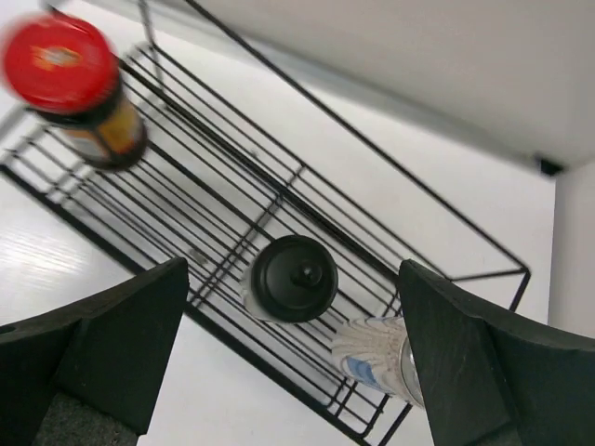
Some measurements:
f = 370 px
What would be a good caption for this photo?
A gripper reaches toward containers on a black wire rack.
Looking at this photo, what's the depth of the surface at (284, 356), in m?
roughly 0.477 meters
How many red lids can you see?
Just one.
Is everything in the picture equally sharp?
No, the upper left is noticeably blurrier than the middle of the picture.
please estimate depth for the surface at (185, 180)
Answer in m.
roughly 0.500 meters
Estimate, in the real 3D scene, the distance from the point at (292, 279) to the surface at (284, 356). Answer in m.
roughly 0.271 meters
